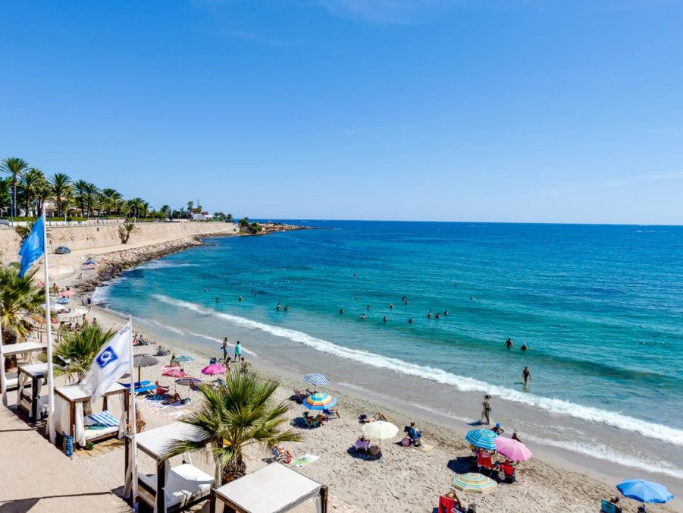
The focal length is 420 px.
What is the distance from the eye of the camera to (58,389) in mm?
13600

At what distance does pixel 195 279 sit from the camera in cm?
6446

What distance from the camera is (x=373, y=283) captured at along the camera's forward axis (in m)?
62.8

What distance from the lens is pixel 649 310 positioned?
44.5m

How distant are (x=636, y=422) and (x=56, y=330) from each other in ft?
118

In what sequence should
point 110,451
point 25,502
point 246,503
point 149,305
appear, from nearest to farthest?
point 246,503 < point 25,502 < point 110,451 < point 149,305

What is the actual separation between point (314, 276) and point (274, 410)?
194 feet

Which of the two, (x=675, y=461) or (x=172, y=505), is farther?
(x=675, y=461)

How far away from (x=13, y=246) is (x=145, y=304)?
74.0 feet

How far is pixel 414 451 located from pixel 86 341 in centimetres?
1299

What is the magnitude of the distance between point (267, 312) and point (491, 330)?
73.1 feet

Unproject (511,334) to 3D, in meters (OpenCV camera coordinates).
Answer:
(14.49, 6.64, 35.31)

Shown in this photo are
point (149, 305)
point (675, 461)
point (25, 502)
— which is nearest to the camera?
point (25, 502)

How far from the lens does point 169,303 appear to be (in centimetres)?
4802

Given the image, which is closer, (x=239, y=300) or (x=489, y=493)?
(x=489, y=493)

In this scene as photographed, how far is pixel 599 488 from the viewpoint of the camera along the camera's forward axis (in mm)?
14971

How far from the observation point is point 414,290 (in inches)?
2242

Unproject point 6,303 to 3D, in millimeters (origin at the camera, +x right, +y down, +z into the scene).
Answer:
(-14180, 2031, 18579)

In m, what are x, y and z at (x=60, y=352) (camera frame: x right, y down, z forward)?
(-9.61, 3.30, 14.93)

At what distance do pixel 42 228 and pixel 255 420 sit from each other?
853cm

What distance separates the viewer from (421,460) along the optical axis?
54.0 ft

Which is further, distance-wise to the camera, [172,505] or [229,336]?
[229,336]

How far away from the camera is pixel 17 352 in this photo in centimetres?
1731
